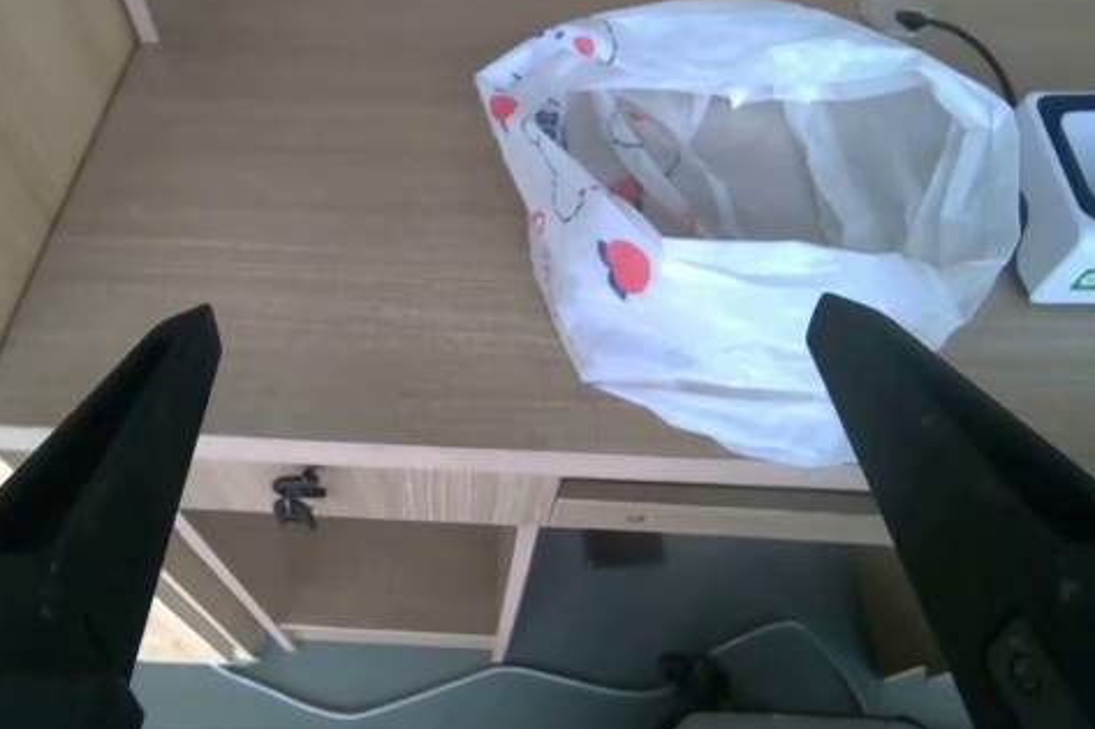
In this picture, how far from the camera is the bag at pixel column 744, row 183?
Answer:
Depth: 49.3 centimeters.
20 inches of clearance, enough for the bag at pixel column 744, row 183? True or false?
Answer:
True
